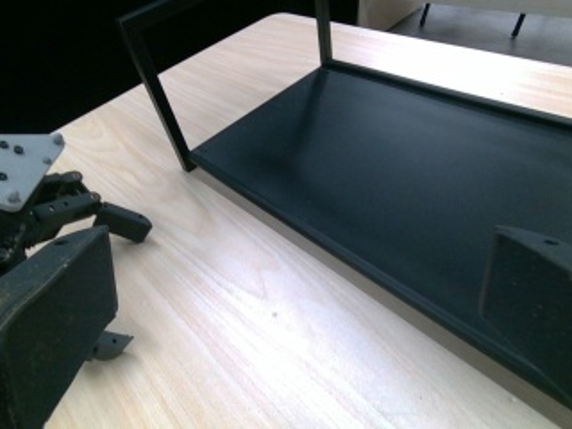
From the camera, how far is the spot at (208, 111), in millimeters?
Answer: 382
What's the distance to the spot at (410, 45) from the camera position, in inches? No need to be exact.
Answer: 16
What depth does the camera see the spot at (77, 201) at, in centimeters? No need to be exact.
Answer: 23
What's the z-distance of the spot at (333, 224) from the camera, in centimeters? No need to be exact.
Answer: 24
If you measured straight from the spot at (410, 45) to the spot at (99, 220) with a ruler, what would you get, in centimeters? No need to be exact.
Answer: 35
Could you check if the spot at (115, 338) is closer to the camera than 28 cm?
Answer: yes
